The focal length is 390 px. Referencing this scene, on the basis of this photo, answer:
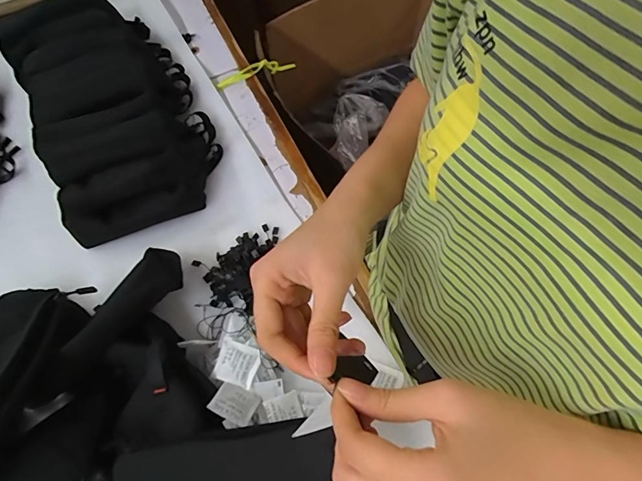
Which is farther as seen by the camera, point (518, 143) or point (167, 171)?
point (167, 171)

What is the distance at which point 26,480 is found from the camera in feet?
1.021

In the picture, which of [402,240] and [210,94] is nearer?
[402,240]

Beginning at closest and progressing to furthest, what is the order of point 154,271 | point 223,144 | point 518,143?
point 518,143 < point 154,271 < point 223,144

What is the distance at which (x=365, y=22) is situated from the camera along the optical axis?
111.3 cm

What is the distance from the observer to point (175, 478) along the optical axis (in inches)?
12.08

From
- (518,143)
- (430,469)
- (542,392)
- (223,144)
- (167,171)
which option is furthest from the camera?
(223,144)

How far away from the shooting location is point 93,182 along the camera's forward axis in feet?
1.590

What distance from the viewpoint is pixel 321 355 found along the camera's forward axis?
229 mm

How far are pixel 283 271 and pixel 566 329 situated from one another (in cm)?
15.8

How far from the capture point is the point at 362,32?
3.693 ft

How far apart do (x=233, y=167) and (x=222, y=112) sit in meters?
0.114

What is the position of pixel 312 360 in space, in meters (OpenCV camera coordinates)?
(-0.005, 0.070, 0.228)

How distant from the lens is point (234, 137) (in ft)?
1.883

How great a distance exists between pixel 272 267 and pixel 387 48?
3.763 ft

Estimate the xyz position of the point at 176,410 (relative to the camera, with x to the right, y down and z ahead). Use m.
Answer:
(-0.130, 0.153, 0.352)

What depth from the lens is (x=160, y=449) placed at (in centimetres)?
31.3

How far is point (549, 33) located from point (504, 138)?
5.0 cm

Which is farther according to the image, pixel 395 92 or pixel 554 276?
pixel 395 92

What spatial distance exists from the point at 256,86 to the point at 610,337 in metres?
0.581

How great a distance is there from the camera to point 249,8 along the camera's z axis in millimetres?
1322

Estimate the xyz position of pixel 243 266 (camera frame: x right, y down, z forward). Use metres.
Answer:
(-0.093, 0.031, 0.470)

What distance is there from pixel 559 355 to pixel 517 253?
2.28 inches
